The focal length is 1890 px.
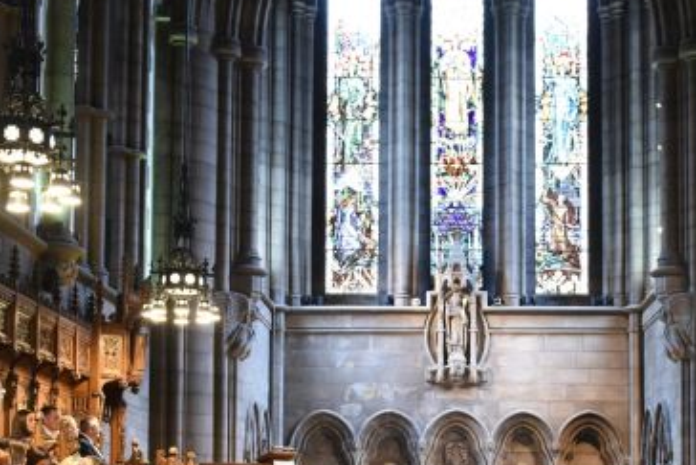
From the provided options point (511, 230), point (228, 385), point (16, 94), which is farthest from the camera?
point (511, 230)

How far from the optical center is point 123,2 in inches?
1122

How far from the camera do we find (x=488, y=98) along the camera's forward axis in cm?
3933

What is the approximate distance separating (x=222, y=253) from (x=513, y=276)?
7.44 meters

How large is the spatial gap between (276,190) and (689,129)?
8527 millimetres

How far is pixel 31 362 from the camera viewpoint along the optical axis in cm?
2129

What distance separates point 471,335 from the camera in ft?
122

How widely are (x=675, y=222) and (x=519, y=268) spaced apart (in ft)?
15.7

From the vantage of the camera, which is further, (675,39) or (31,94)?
(675,39)

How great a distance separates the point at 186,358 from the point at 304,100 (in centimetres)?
949

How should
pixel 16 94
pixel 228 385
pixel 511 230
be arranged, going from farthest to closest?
pixel 511 230 > pixel 228 385 > pixel 16 94

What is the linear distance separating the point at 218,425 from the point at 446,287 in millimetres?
7226

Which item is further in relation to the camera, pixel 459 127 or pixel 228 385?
pixel 459 127

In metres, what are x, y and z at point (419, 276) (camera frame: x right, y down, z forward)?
(1.46, 0.90, 38.49)

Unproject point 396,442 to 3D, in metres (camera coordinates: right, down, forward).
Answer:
(0.97, 4.20, 37.54)

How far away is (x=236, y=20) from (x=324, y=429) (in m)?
8.43

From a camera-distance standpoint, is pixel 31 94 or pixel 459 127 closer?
pixel 31 94

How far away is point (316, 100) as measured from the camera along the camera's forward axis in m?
39.5

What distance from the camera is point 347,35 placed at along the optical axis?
39.8m

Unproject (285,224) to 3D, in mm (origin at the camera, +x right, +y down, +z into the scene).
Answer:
(-1245, -152, 37931)

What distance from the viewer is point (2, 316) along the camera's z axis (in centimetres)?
1994

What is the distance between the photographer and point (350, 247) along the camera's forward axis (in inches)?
1534

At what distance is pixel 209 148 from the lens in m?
32.9
